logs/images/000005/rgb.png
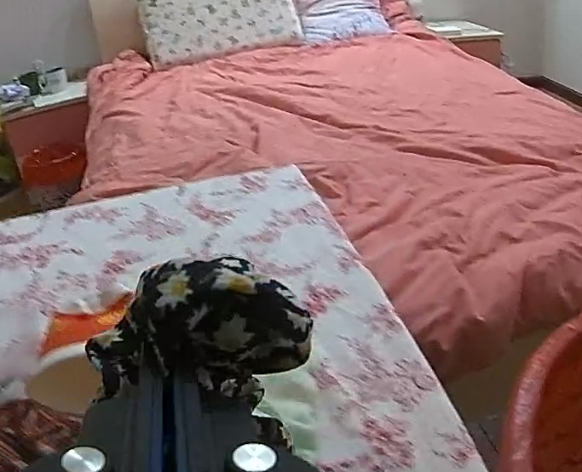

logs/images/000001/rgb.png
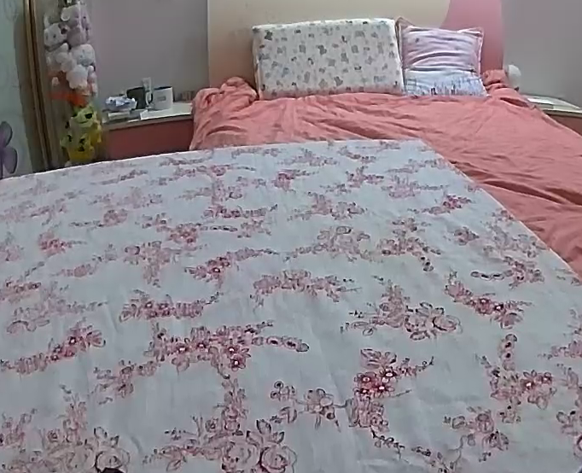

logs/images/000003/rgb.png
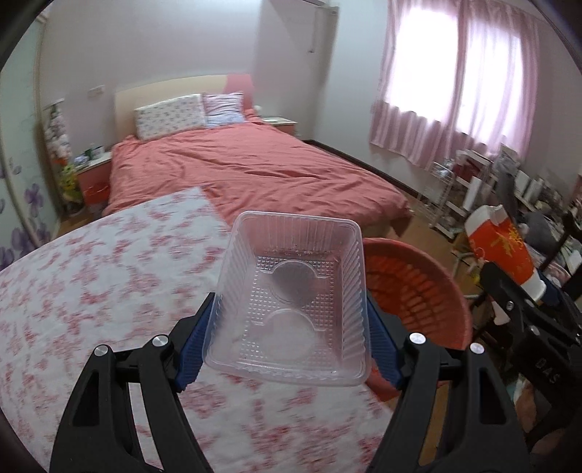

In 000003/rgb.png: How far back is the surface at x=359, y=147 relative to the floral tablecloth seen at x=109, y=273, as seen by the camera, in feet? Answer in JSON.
{"answer_ft": 7.8}

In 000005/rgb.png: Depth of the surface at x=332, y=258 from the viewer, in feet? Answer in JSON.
{"answer_ft": 1.4}

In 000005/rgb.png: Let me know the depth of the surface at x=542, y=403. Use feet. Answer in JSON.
{"answer_ft": 1.0}

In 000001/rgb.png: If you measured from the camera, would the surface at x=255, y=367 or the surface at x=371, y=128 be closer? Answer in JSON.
{"answer": "surface at x=255, y=367"}

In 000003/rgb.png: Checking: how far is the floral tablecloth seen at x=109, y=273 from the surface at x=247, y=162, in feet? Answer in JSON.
{"answer_ft": 3.8}

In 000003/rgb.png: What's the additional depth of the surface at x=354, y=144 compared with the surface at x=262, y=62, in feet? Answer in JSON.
{"answer_ft": 2.2}

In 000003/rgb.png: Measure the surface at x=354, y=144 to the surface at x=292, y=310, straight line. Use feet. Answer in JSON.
{"answer_ft": 9.8}

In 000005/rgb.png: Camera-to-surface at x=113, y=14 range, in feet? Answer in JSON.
{"answer_ft": 6.9}

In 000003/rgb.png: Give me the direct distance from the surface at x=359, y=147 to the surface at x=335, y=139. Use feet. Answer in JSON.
{"answer_ft": 1.4}

